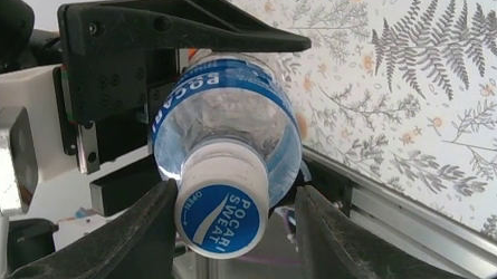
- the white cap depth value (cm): 13.2
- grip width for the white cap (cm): 2.7
